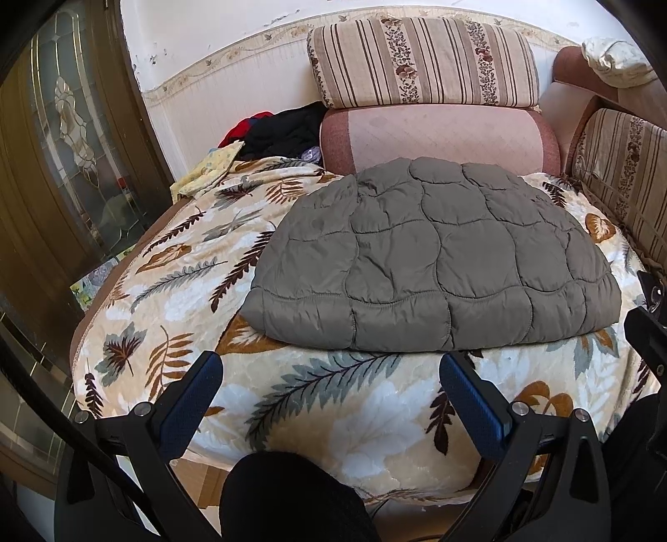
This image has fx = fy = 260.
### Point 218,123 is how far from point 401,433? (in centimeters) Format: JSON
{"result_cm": 127.5}

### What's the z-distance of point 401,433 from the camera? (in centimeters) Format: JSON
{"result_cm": 21.9}

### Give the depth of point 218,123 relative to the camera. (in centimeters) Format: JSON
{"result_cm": 93.9}

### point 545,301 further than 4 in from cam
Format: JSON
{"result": true}

